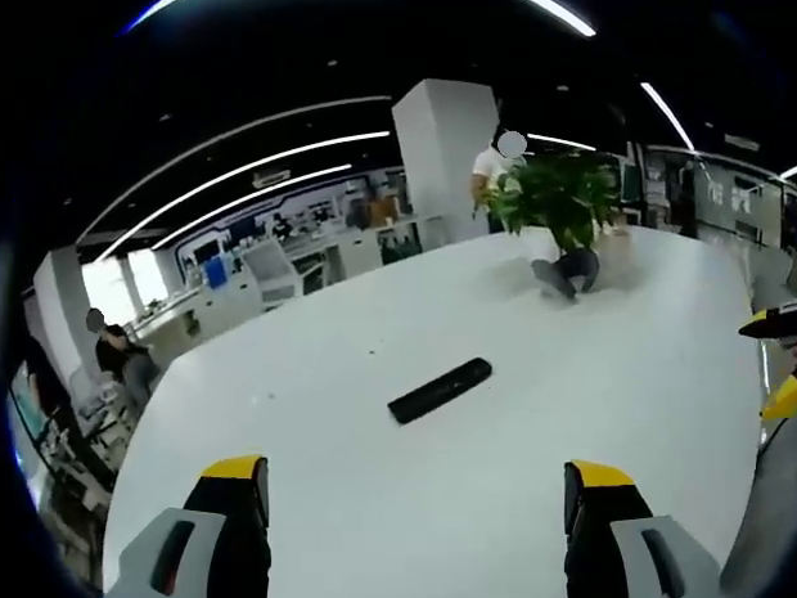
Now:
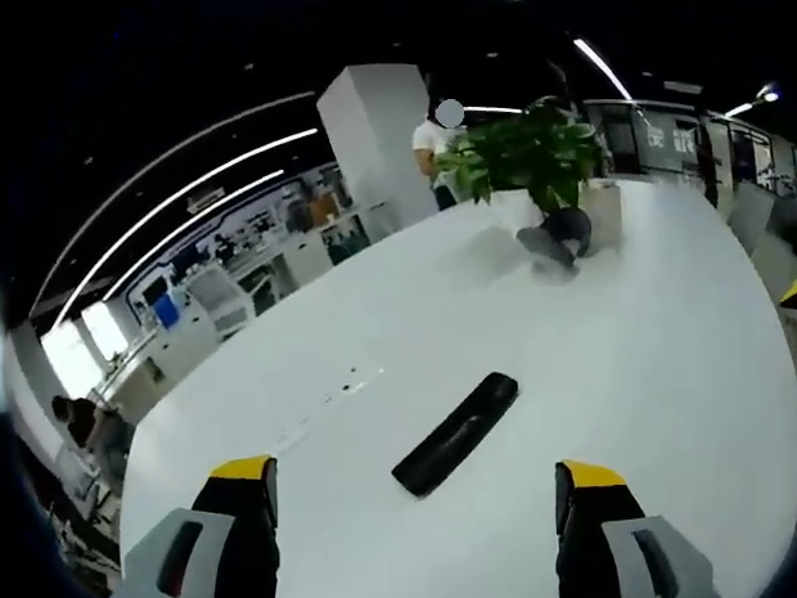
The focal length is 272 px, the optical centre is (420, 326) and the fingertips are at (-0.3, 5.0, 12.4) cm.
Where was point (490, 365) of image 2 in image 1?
[479, 355]
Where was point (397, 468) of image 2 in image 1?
[392, 403]
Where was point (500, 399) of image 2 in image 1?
[476, 375]
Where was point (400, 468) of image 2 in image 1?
[394, 403]
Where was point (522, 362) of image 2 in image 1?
[504, 357]
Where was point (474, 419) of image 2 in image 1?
[456, 385]
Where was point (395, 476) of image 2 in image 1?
[389, 407]
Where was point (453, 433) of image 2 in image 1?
[438, 390]
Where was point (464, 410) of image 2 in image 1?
[450, 378]
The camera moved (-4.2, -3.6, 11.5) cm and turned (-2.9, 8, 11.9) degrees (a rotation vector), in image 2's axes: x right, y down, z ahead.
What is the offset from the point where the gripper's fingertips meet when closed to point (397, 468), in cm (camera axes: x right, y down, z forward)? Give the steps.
Same point in image 1: (392, 403)
Lens distortion: too large to triangulate
Depth by eye ≈ 22.5 cm
Right of the camera ≈ -2.1 cm
Down from the camera ≈ 13.0 cm
From the fingertips = (right, down, depth) − fingertips = (-2.1, 13.0, 22.5) − (-0.3, 5.0, 12.4) = (-1.8, 8.0, 10.1) cm
Is that point where the fingertips would close? no
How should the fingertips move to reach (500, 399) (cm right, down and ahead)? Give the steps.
Same point in image 1: (476, 375)
Lens distortion: small
With the camera's turn undone = (476, 375) rotated by (2.9, -8, -11.9) degrees = (444, 352)
Shift in x = 444 − 500 = -56 px
Pixels from centre = 444 − 420 = 24 px
Depth = (focal length × move right − pixels from centre × move ahead) / shift = (272 × (-4.2) − 24 × 11.5) / (-56) = (-1142.4 − 276) / (-56) = -1418.4 / (-56) = 25.3 cm
Right of the camera ≈ 7.9 cm
Down from the camera ≈ 7.2 cm
From the fingertips = (right, down, depth) − fingertips = (7.9, 7.2, 25.3) − (-0.3, 5.0, 12.4) = (8.2, 2.2, 12.9) cm
Is that point where the fingertips would close? no
